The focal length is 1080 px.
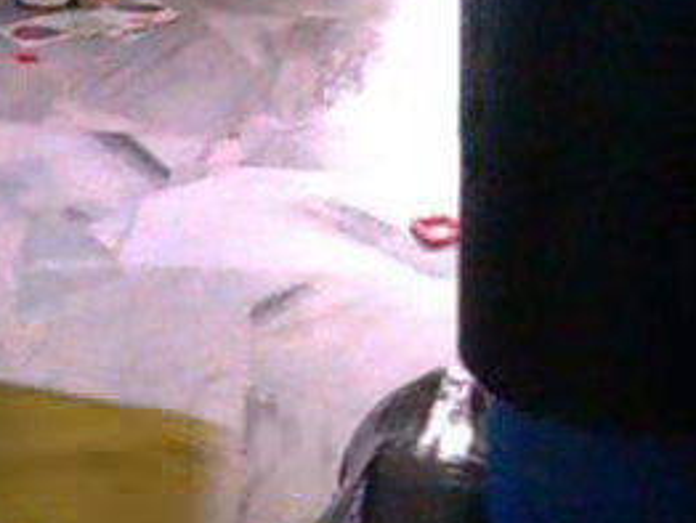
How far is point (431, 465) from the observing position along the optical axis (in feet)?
0.228

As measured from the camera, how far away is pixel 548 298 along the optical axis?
0.059 metres

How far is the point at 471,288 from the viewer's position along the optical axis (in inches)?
2.53

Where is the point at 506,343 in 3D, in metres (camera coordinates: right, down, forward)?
(0.009, 0.005, 0.061)

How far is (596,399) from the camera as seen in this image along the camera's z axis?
0.058 meters

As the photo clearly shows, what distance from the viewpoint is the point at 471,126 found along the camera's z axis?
2.50 inches

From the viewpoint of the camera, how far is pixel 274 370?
4.609 feet

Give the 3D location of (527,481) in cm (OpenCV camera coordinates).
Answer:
(1.1, 1.3, 6.2)

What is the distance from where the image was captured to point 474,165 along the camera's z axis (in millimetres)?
64

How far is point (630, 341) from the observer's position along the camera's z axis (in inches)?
2.23

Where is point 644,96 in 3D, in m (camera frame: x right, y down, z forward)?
(0.016, -0.009, 0.056)

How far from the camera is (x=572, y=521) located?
0.061 m
